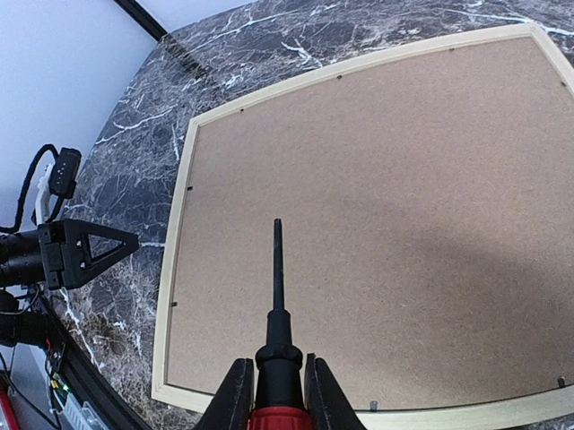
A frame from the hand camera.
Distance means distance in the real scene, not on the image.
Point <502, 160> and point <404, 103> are 101 mm apart.
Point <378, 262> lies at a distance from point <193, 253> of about 181 mm.
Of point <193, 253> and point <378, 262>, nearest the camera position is point <378, 262>.
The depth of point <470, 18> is 268 mm.
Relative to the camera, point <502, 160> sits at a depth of 189 mm.
